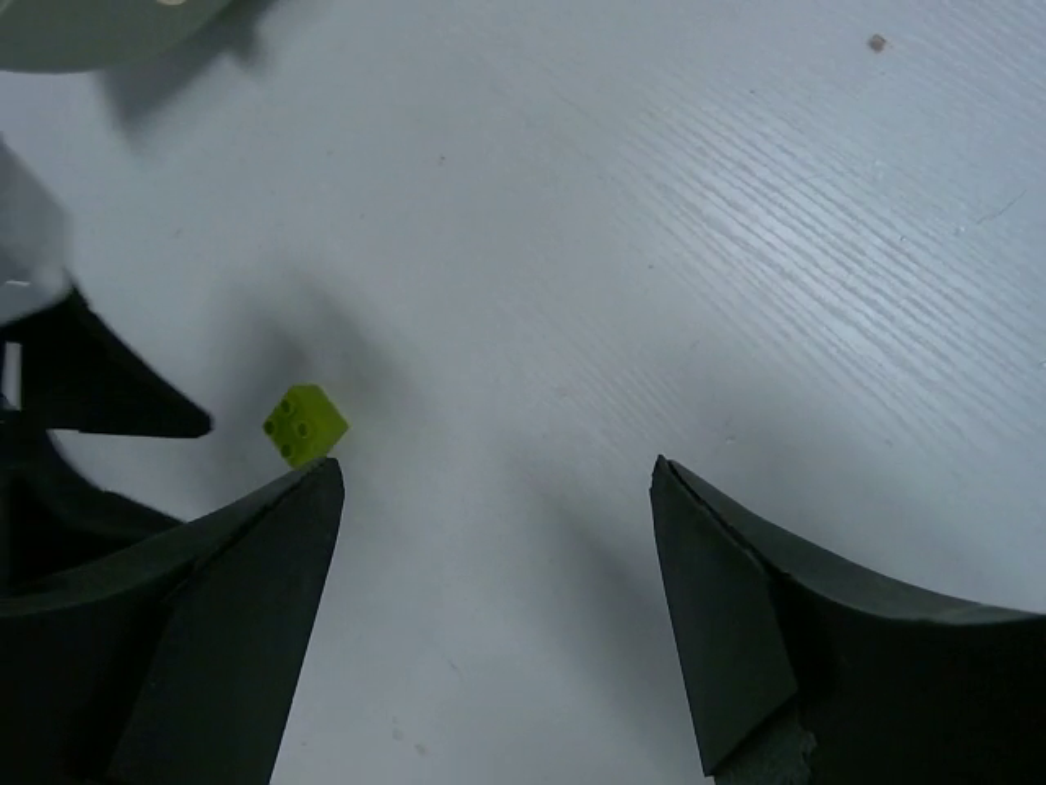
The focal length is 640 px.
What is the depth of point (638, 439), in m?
0.28
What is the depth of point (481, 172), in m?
0.30
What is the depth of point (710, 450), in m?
0.27
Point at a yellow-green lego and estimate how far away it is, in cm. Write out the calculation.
Position in the image: (306, 426)
Opposite edges: (276, 446), (331, 404)
Apparent span = √((331 - 276)² + (446 - 404)²) = 69 px
Actual span ≈ 3.6 cm
Distance = focal length × actual span / apparent span = 640 × 3.6 / 69 = 33.4 cm
